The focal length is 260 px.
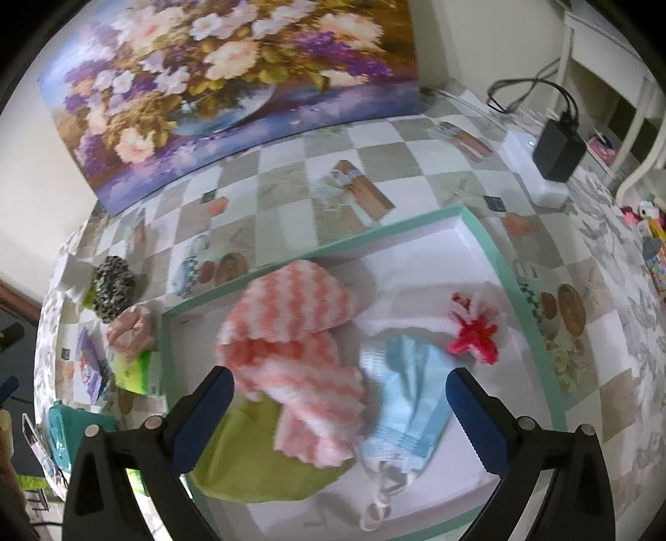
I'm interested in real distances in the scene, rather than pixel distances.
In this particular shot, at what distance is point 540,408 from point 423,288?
0.146 metres

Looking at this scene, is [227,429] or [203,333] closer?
[227,429]

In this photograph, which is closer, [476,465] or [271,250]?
[476,465]

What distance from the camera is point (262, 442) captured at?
14.9 centimetres

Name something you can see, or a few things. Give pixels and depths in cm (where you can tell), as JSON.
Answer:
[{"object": "green cloth", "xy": [254, 462], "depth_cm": 13.7}, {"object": "flower painting", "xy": [233, 83]}, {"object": "black adapter", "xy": [556, 150]}, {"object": "light blue face mask", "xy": [410, 400], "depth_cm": 14.8}, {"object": "pink-and-white striped cloth", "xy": [300, 346], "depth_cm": 15.7}, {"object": "green packet", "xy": [133, 371], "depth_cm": 19.0}]

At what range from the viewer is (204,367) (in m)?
0.202

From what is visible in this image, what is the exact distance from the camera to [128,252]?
0.949ft

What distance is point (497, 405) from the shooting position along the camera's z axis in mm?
71

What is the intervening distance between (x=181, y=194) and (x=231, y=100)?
15.4cm

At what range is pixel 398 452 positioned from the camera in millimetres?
137

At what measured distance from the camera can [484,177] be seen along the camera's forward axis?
0.233 m

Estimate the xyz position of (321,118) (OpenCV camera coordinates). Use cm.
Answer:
(-2.3, -24.4, 29.7)

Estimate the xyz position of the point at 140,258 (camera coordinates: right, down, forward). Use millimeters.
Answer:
(-273, -48, 277)

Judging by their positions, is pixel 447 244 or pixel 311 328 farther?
pixel 447 244

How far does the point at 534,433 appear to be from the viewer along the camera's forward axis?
0.175 ft

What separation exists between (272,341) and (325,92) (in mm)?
322

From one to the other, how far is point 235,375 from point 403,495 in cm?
14.9

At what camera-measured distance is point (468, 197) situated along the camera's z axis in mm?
224
